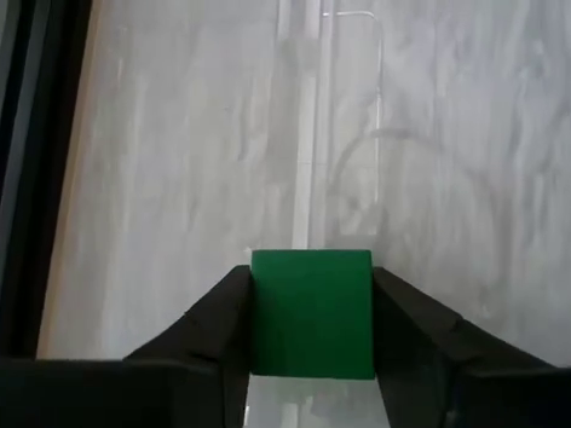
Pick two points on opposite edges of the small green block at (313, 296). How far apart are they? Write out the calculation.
Real size ~ 3.0 cm
Opposite edges: (313, 250), (313, 376)
Size in pixels = 376 - 250 = 126 px
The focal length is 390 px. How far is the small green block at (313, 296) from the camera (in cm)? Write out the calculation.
Depth = focal length * real size / size in pixels = 390 * 3.0 / 126 = 9.3 cm
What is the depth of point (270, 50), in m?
0.139
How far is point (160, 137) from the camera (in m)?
0.144
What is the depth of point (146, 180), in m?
0.143
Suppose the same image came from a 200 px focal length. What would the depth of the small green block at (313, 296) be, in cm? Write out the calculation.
Depth = focal length * real size / size in pixels = 200 * 3.0 / 126 = 4.8 cm
